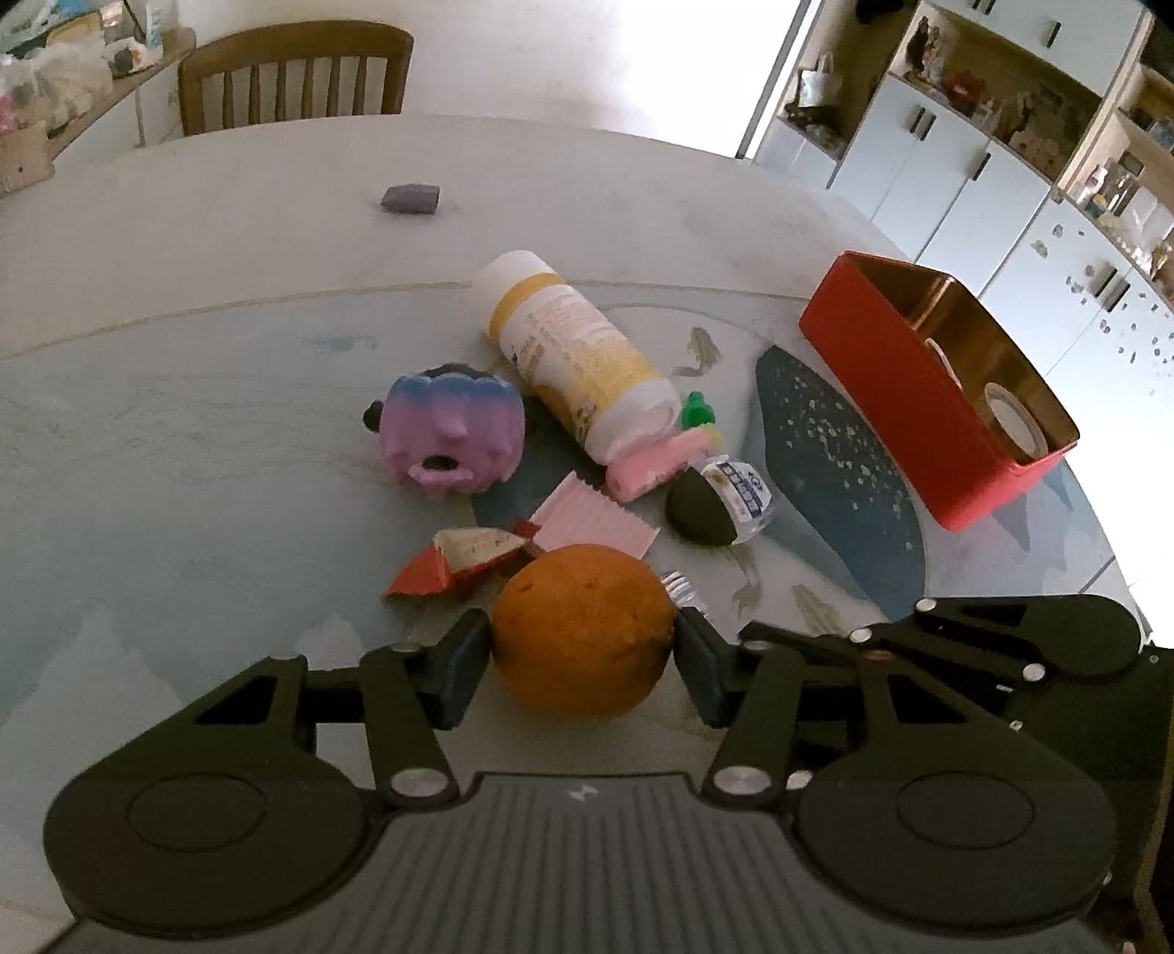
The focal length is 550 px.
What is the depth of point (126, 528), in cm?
16.4
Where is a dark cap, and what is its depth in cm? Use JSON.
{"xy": [701, 508], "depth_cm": 22.0}
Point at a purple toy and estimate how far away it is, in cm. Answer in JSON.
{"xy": [452, 434], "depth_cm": 17.5}
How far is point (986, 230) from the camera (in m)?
1.498
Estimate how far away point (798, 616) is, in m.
0.216
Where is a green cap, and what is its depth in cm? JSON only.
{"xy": [698, 414], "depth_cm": 25.4}
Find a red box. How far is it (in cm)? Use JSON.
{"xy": [903, 389], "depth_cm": 28.1}
